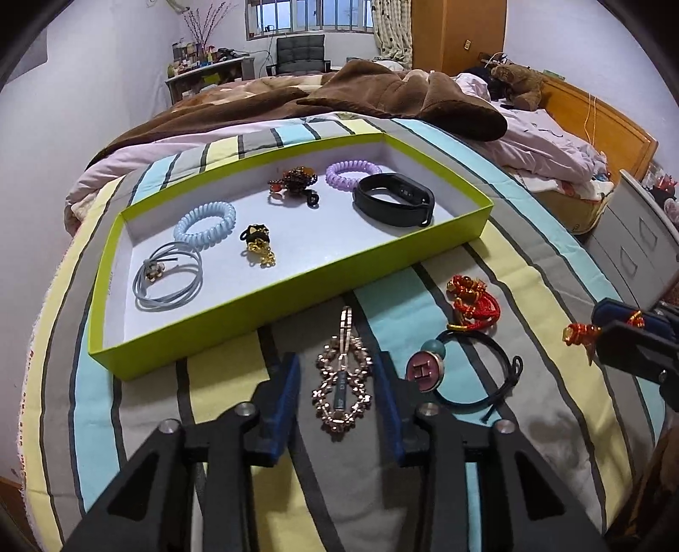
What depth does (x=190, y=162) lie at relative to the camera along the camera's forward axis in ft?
0.92

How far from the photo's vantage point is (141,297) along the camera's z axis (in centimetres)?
13.9

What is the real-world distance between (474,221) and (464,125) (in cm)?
49.4

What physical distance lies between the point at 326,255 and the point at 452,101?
0.54 m

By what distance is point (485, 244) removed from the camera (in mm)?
183

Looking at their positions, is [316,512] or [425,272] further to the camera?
[425,272]

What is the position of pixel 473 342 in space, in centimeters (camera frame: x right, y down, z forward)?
(7.9, 2.8, 13.2)

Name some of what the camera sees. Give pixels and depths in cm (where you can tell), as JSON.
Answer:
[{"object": "striped blanket", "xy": [425, 488]}, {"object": "rose-gold bracelet", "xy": [343, 380]}, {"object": "green tray", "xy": [297, 293], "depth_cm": 12.8}]

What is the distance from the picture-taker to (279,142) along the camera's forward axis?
0.29m

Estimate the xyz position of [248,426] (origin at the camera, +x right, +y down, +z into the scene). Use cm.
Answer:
(-2.7, 4.2, 7.2)

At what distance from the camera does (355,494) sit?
87 millimetres

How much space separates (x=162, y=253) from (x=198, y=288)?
0.04 meters

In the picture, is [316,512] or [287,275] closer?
[316,512]

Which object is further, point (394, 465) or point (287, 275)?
point (287, 275)

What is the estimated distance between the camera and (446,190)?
0.20 metres

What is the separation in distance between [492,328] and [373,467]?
10.4cm

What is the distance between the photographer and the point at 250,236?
16.3 centimetres

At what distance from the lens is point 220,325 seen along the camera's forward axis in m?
0.12
